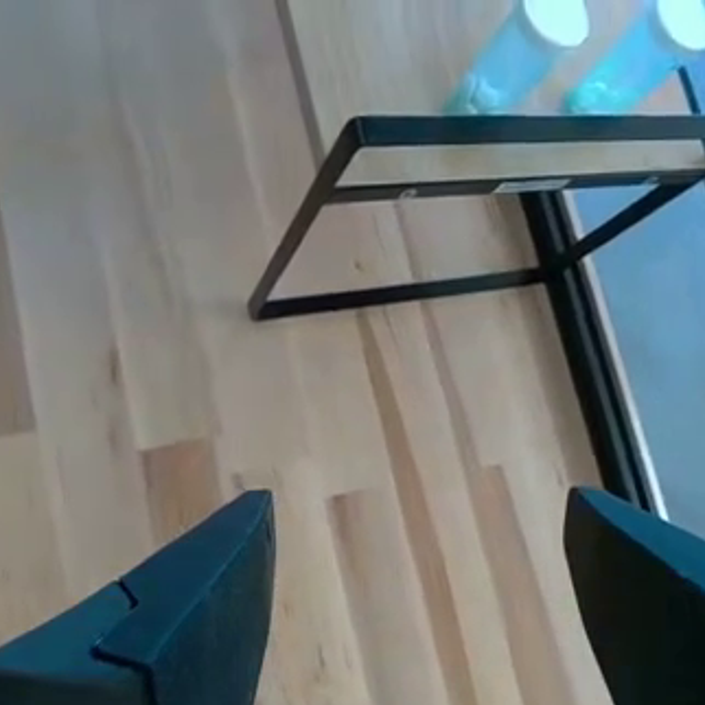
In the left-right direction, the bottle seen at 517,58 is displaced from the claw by 0.043 m right.
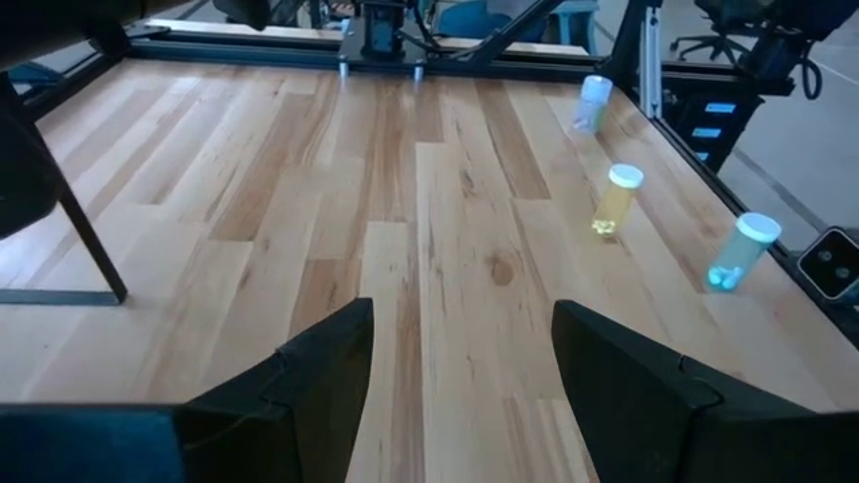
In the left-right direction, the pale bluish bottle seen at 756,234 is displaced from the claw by 0.223 m right.
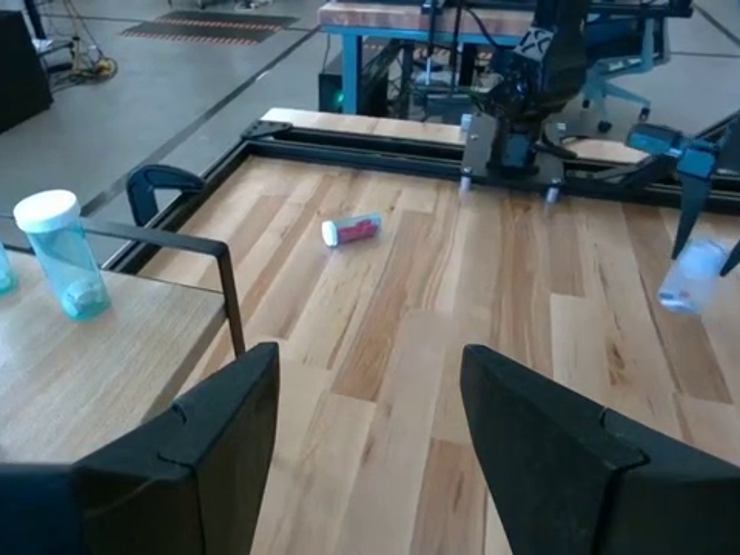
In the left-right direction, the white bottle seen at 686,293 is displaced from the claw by 0.297 m right.
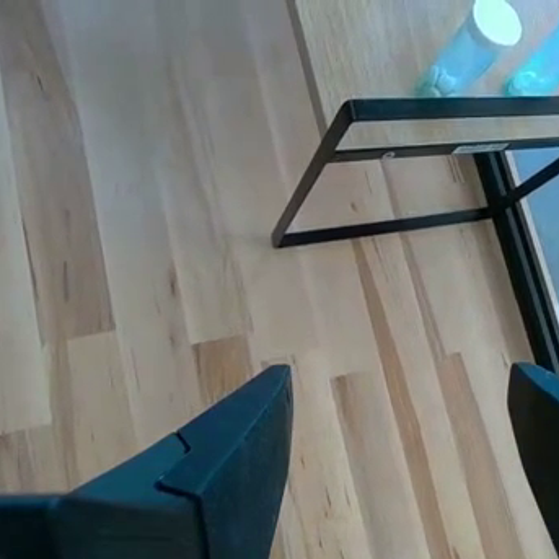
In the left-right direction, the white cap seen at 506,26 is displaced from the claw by 0.056 m right.
